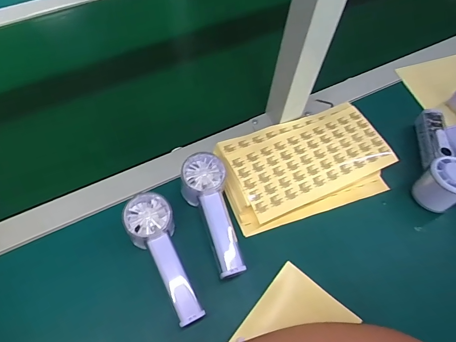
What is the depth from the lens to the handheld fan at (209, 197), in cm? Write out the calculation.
Edges: (196, 152), (223, 279)
True size parallel to the image plane: about 16.0 cm
Size in the image = sqrt((223 - 196)^2 + (279 - 152)^2) = 130 px
Focal length: about 340 px
Depth = focal length * true size / size in the image = 340 * 16.0 / 130 = 41.8 cm
